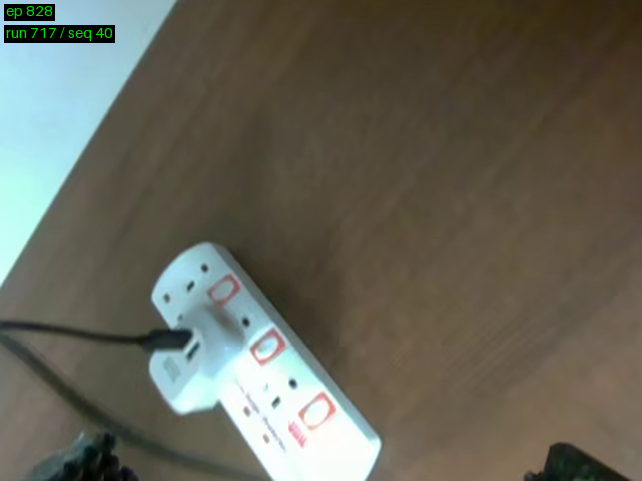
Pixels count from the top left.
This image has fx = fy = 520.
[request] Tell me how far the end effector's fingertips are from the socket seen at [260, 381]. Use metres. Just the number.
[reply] 0.256
